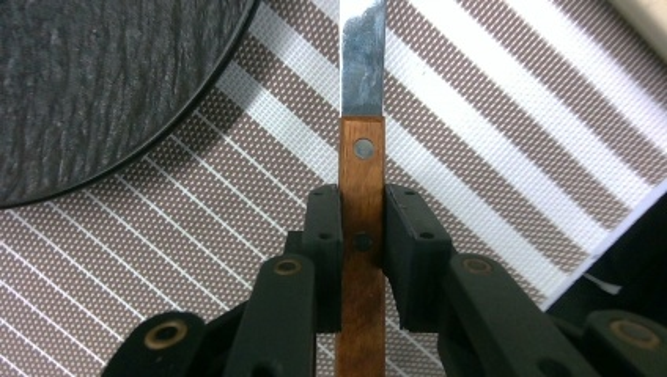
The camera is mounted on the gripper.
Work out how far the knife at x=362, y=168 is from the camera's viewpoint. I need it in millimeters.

92 millimeters

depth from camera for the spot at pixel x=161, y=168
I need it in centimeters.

13.6 centimeters

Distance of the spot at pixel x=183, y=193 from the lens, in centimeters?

13.7 centimeters

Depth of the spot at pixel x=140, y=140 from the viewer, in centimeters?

11.4 centimeters

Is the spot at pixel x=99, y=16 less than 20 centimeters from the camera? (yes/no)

yes

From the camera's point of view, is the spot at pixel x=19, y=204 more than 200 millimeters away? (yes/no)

no

